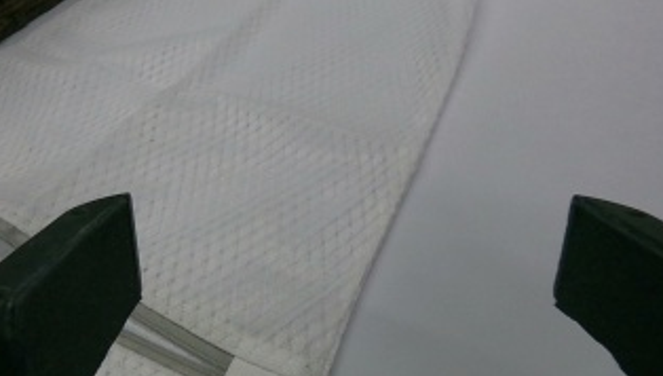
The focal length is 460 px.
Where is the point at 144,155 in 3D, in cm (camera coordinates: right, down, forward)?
(-9.6, -1.7, 23.1)

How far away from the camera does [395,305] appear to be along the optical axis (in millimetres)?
181

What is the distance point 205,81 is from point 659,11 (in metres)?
0.30

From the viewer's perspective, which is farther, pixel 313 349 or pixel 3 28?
pixel 3 28

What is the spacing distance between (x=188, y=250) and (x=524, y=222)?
0.480 ft

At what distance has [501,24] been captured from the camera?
30.5cm

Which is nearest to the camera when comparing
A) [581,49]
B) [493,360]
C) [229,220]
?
[493,360]

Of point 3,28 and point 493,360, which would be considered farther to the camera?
point 3,28

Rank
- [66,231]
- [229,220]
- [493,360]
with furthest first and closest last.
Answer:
1. [229,220]
2. [493,360]
3. [66,231]

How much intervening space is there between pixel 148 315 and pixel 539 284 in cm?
15.4

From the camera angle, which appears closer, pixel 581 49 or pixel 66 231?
pixel 66 231

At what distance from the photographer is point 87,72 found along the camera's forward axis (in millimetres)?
276

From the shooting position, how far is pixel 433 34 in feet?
0.98

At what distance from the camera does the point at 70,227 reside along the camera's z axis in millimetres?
75

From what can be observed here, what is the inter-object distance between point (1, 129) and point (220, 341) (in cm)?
18.5

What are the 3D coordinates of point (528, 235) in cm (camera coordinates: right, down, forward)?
(8.4, 2.0, 20.1)

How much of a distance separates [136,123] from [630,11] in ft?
1.06

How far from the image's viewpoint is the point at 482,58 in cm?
28.1

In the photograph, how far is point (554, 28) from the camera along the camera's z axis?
0.30 m

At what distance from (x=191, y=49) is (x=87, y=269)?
24.5 centimetres

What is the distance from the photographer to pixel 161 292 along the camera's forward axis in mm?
183

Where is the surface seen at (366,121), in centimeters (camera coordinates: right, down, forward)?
(1.8, -3.6, 24.7)

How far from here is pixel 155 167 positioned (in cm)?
22.6
